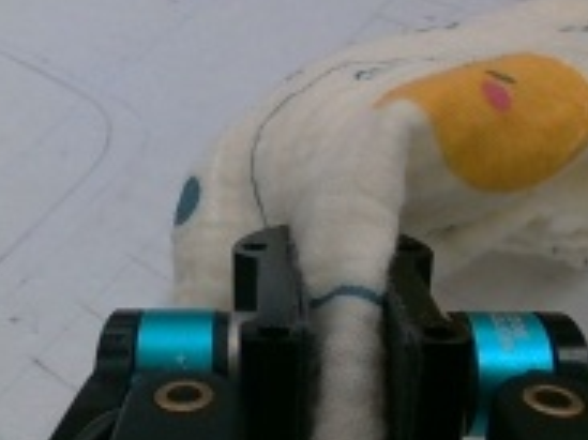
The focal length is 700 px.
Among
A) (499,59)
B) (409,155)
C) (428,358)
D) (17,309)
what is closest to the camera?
(428,358)

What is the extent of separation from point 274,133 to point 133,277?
8.1cm

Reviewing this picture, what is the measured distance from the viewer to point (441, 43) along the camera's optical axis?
163mm

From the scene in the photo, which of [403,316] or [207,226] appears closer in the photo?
[403,316]

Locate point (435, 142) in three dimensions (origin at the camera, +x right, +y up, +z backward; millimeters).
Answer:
(24, 13, -123)

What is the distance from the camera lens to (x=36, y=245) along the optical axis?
0.200 meters

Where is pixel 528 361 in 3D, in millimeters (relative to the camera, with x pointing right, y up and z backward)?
(26, -16, -79)

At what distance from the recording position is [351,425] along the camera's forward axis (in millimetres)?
87

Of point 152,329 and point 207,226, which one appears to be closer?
point 152,329

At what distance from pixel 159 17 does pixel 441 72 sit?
162mm

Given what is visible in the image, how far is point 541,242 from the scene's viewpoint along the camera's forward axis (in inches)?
6.83

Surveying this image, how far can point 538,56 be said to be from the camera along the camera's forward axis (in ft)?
0.491

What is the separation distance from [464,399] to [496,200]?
70mm

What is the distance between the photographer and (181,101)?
0.785 ft

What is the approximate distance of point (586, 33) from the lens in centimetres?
16.7

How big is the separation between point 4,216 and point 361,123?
132 mm

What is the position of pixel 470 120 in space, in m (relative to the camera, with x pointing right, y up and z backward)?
(0.031, 0.017, -0.125)

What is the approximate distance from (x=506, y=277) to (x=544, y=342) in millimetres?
117

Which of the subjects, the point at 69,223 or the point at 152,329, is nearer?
the point at 152,329

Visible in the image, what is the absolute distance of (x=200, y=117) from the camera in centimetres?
23.4

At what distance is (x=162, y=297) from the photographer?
188mm

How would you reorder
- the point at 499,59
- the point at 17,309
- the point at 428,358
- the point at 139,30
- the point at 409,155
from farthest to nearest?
the point at 139,30 > the point at 17,309 > the point at 499,59 > the point at 409,155 > the point at 428,358

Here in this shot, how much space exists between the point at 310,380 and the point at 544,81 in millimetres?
81
